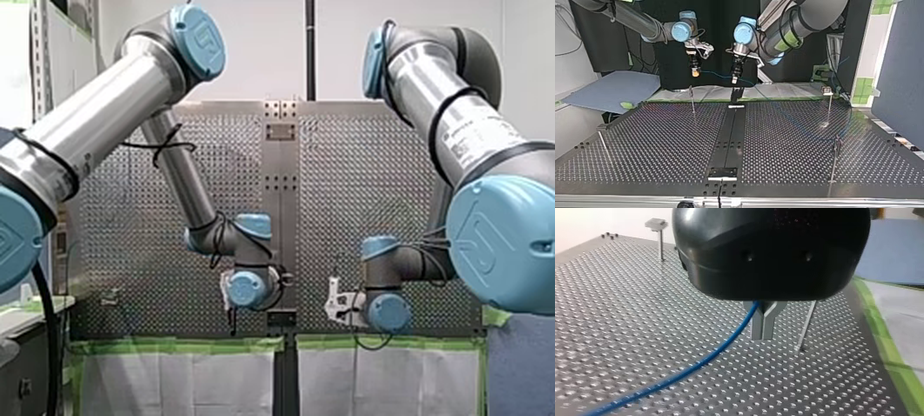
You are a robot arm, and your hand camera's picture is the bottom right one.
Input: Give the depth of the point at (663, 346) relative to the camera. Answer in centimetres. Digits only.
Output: 43.9
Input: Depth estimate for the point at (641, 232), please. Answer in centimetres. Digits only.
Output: 122.4
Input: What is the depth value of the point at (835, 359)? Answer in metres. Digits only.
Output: 0.473
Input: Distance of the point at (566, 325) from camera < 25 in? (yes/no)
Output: Yes.
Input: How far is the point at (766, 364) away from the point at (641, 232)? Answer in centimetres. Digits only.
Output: 105.4
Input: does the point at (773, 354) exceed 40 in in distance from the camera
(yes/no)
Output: No.
